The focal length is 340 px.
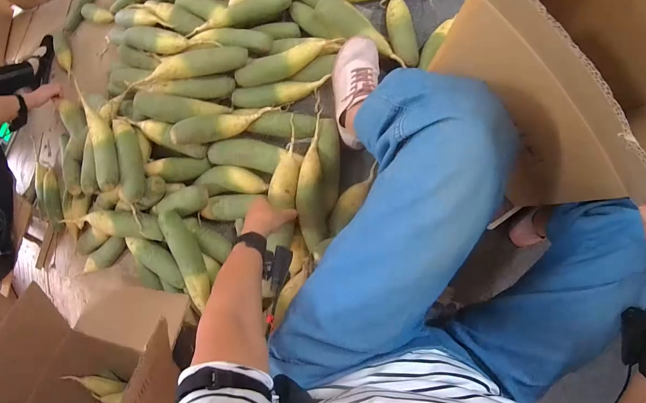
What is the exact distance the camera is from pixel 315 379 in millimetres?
340

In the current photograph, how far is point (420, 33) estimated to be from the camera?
727mm

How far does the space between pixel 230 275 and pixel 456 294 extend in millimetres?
523

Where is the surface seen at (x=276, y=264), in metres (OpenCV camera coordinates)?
(-0.072, 0.095, 0.505)

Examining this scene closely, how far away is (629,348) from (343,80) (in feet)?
2.136

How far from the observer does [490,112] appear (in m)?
0.253

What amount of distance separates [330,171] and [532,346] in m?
0.473

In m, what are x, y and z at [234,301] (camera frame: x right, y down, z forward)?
(-0.100, 0.111, 0.358)

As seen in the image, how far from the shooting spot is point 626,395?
0.707 ft

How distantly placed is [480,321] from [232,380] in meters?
0.325

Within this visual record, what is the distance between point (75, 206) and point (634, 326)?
3.626ft

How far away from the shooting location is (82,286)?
0.789m

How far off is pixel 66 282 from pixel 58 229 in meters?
0.162

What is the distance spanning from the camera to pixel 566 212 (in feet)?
1.385

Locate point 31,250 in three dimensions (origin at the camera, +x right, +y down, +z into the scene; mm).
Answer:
(-975, 158, 805)

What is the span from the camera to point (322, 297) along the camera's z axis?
341 mm

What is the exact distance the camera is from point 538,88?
32.1cm

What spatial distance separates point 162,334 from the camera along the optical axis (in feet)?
1.562

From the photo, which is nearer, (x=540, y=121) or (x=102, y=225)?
(x=540, y=121)
